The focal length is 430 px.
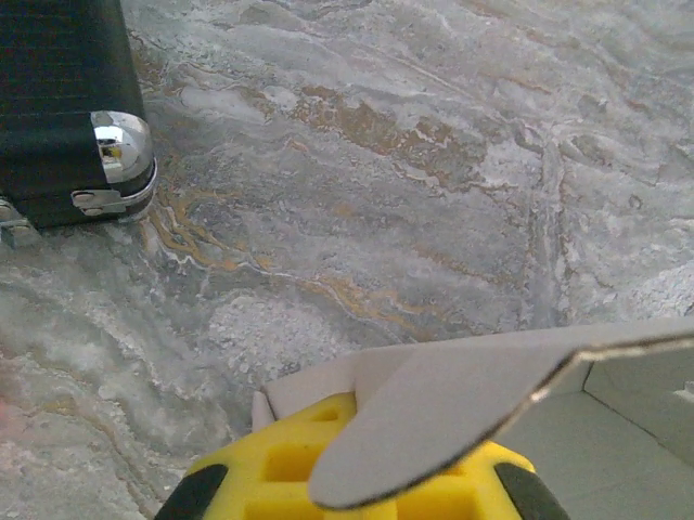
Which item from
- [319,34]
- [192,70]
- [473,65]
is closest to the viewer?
[192,70]

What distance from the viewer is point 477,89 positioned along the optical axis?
0.28 meters

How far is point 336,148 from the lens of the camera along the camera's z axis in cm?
22.2

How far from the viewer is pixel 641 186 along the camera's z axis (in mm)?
321

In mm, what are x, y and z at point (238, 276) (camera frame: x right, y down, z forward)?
(-50, 7, 188)

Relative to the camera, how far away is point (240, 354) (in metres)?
0.18

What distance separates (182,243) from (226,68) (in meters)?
0.09

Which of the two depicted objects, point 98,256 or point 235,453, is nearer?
point 235,453

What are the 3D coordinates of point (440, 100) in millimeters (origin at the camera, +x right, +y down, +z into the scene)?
(54, -98, 260)

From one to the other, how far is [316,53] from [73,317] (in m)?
0.17

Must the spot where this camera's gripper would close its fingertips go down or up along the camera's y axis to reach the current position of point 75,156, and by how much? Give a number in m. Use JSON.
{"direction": "up", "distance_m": 0.064}

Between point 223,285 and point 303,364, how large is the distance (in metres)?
0.05

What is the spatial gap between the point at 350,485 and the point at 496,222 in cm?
22.2

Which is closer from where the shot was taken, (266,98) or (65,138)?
(65,138)

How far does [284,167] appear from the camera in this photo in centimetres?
20.8

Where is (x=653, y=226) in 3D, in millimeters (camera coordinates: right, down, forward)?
(226, -25, 315)

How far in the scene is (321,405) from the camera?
8.4 centimetres

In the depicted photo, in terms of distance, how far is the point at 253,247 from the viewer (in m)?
0.19

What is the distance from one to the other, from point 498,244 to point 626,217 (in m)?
0.13

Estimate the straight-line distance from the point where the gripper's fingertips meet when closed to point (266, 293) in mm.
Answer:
108

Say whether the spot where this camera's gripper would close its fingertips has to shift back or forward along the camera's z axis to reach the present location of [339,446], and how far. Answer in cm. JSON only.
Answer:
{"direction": "back", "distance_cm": 2.6}

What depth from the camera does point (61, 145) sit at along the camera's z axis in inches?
4.46

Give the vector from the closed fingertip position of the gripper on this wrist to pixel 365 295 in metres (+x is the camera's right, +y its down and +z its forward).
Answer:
(0.005, -0.018, 0.117)

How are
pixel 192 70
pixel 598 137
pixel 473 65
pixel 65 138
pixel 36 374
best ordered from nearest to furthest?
pixel 65 138 → pixel 36 374 → pixel 192 70 → pixel 473 65 → pixel 598 137

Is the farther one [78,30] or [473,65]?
[473,65]

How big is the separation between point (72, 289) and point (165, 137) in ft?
0.25

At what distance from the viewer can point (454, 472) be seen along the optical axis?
0.202 ft
